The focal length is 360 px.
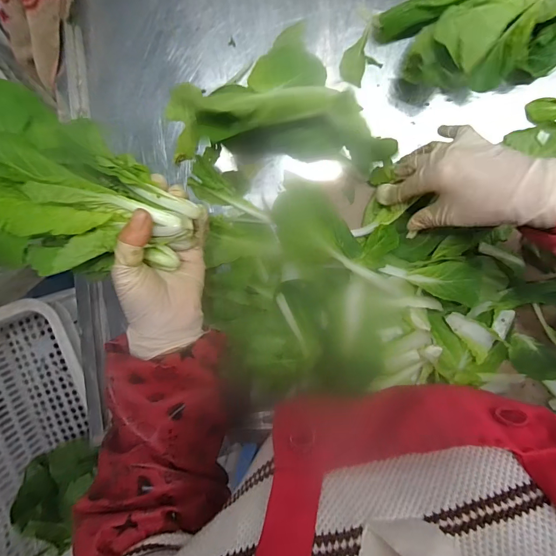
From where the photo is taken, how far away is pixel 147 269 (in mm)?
300

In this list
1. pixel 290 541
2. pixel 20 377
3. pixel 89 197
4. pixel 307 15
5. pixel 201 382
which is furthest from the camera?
pixel 20 377

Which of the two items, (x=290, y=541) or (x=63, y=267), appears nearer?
(x=290, y=541)

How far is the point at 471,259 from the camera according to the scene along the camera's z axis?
1.340ft

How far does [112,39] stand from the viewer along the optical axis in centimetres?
41.8

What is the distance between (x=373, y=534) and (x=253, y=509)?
0.074 metres

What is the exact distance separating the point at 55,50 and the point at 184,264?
1.015 ft

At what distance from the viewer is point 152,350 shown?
0.314 m

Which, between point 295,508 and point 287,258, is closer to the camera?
point 295,508

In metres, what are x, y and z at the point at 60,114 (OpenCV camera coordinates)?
(-0.268, -0.203, 0.424)

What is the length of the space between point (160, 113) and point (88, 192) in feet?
0.699

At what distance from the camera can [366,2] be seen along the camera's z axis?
38.9 centimetres

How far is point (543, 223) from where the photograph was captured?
275 mm

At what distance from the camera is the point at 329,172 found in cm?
42.1

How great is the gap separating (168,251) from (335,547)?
0.761ft

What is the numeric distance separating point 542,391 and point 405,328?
0.596 ft

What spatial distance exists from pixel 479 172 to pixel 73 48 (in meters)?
0.480

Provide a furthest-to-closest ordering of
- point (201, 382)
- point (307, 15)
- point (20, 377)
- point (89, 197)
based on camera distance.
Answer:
point (20, 377)
point (307, 15)
point (201, 382)
point (89, 197)

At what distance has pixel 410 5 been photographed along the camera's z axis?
363mm

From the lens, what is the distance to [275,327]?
1.399 ft

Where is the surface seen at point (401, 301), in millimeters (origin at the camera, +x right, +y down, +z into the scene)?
(141, 23, 421)

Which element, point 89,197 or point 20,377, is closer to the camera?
point 89,197

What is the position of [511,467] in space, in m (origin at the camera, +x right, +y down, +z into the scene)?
(0.136, 0.108, 0.225)
